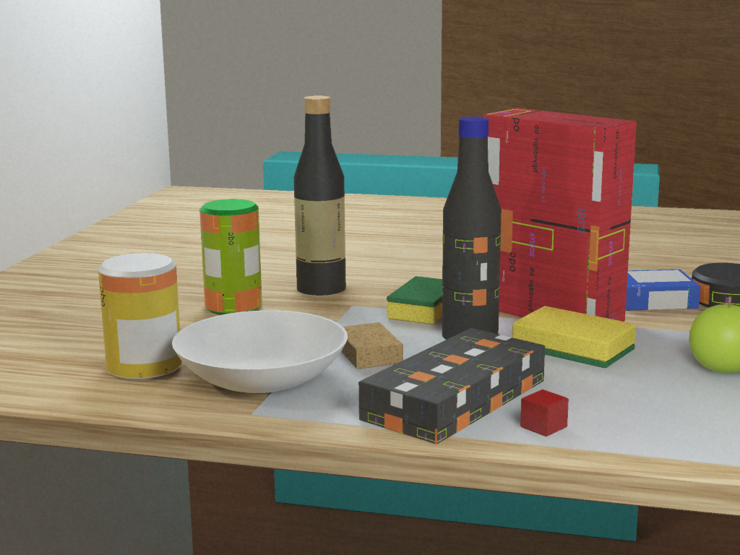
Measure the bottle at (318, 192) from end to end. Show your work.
True size ≈ 23.4 cm
Opposite edges: (317, 96), (321, 295)
Size in pixels = √((321 − 317)² + (295 − 96)²) = 199 px
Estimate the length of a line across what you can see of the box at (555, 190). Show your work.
True size ≈ 20.9 cm
Opposite edges: (549, 306), (560, 112)
Size in pixels = √((560 − 549)² + (306 − 112)²) = 194 px
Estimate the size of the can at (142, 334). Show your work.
True size ≈ 12.4 cm
Opposite edges: (136, 254), (146, 380)
Size in pixels = √((146 − 136)² + (380 − 254)²) = 126 px
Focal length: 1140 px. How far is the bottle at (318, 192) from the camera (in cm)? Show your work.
Distance = focal length × true size / size in pixels = 1140 × 23.4 / 199 = 134.1 cm
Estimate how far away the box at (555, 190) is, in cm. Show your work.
Distance = focal length × true size / size in pixels = 1140 × 20.9 / 194 = 122.8 cm
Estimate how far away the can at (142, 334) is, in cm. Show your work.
Distance = focal length × true size / size in pixels = 1140 × 12.4 / 126 = 112.2 cm
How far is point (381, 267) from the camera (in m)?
1.47
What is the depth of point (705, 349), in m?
1.08
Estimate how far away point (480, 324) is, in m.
1.18
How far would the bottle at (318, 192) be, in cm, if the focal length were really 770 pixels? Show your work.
Distance = focal length × true size / size in pixels = 770 × 23.4 / 199 = 90.5 cm
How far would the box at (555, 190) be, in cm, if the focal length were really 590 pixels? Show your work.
Distance = focal length × true size / size in pixels = 590 × 20.9 / 194 = 63.6 cm
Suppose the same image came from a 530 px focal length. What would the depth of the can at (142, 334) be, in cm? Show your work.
Distance = focal length × true size / size in pixels = 530 × 12.4 / 126 = 52.2 cm
